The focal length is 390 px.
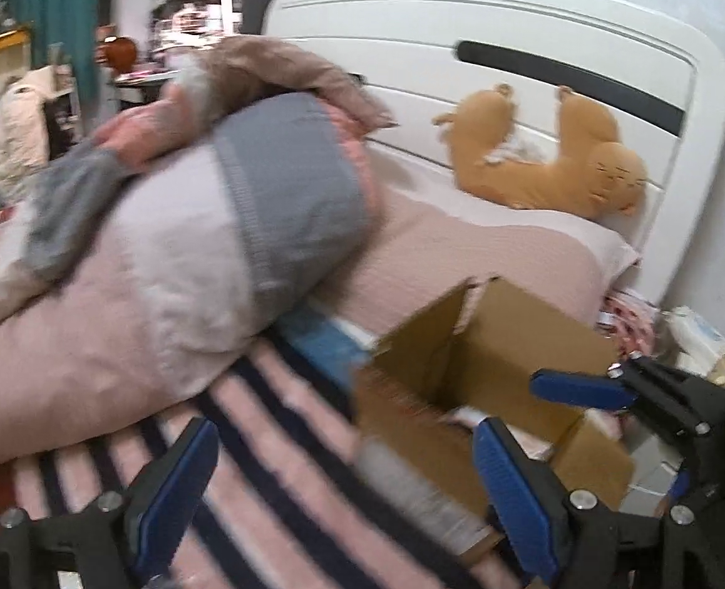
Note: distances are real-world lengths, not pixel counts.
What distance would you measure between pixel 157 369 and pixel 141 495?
1.112 ft

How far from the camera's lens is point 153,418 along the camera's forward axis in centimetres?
37.3

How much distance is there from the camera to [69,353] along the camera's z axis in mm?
315

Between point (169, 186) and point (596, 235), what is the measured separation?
657 mm

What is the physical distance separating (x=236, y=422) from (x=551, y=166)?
683mm

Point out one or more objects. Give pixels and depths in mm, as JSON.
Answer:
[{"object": "striped blanket", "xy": [286, 521], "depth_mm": 303}, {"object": "white headboard", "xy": [505, 20], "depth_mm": 652}, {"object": "cardboard box", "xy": [480, 358], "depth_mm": 366}, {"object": "orange plush toy", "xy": [551, 170], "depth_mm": 645}]

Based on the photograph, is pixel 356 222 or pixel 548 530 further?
pixel 356 222

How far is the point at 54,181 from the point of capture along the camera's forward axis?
0.389 m

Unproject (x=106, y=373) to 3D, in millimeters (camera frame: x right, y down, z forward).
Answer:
(-263, 78, 325)

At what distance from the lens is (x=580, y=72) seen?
1.914 ft

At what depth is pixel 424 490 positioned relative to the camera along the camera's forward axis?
27.1cm

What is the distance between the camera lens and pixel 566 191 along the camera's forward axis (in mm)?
625

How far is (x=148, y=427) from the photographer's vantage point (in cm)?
36.2

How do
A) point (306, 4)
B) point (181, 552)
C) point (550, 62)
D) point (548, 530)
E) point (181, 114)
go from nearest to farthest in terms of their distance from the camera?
point (548, 530) < point (181, 552) < point (181, 114) < point (550, 62) < point (306, 4)

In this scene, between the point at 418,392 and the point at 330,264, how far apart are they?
0.748ft

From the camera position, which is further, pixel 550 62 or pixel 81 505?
pixel 550 62

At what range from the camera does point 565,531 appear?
0.063 metres

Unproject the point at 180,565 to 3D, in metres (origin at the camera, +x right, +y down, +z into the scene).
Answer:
(-0.158, 0.236, 0.247)
